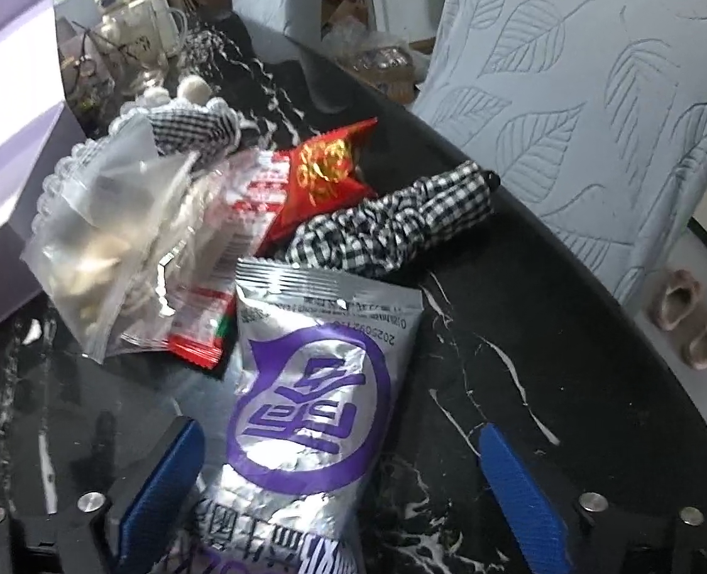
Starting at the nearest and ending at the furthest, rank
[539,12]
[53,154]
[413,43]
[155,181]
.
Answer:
[155,181] → [53,154] → [539,12] → [413,43]

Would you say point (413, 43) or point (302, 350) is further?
point (413, 43)

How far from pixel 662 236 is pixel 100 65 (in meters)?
0.67

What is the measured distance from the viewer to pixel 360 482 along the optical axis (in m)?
0.09

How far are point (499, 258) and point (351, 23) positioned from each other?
7.394 feet

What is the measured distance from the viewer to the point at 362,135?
182 mm

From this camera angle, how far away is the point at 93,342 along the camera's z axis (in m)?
0.13

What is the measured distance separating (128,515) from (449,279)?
0.467 feet

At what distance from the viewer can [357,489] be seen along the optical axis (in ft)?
0.29

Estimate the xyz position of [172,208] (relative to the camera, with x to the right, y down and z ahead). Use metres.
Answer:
(-0.070, -0.032, 0.138)

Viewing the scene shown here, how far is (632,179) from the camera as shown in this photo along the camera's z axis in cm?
29.4

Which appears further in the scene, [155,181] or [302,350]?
[155,181]

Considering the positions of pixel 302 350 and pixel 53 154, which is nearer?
pixel 302 350

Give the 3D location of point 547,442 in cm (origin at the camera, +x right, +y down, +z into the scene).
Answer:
(6.8, 5.3, 11.4)

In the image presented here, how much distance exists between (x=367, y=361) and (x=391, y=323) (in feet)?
0.07

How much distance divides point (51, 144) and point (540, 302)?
361 millimetres

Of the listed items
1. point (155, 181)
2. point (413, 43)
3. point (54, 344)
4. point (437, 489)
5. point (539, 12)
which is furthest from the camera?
point (413, 43)

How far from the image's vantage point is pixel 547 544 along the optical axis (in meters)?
0.06

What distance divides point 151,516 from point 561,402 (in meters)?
0.13

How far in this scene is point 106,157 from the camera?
14.2 cm

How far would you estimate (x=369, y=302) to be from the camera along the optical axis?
131 mm

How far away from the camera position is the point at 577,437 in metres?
0.11

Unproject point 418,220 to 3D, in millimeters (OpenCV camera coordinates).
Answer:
(26, -27, 153)
